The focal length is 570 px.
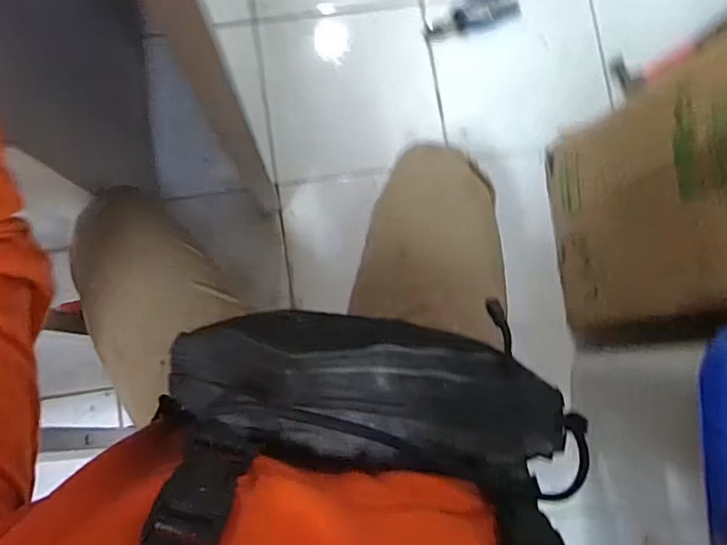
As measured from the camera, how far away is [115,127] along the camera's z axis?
0.632m

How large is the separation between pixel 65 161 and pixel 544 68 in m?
0.788

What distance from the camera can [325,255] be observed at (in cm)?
94.5

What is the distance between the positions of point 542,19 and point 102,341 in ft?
2.890

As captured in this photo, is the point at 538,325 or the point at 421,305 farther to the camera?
the point at 538,325

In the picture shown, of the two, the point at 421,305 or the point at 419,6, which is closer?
the point at 421,305

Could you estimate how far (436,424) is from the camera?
333 mm

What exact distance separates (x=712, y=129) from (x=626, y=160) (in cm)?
15.0

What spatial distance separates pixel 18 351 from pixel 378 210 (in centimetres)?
51.0

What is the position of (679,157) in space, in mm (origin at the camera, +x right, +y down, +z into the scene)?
(345, -126, 634)

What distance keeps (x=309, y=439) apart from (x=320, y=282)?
62.9 centimetres

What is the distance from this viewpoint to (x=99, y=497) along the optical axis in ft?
0.792

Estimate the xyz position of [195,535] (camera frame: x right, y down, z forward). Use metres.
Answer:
(-0.072, 0.113, 0.242)

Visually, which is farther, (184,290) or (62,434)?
(62,434)

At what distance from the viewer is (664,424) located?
799mm

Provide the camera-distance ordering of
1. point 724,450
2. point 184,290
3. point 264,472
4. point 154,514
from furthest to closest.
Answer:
point 184,290
point 724,450
point 264,472
point 154,514

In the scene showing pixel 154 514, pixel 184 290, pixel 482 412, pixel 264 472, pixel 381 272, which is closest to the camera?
pixel 154 514

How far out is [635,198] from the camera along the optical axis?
72.0cm

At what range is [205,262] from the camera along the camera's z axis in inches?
25.75

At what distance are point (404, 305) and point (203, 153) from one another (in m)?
0.457

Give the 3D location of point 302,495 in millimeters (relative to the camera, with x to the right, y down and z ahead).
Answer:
(-31, 115, 290)

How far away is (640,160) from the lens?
27.68 inches

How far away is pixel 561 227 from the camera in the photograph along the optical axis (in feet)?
3.032
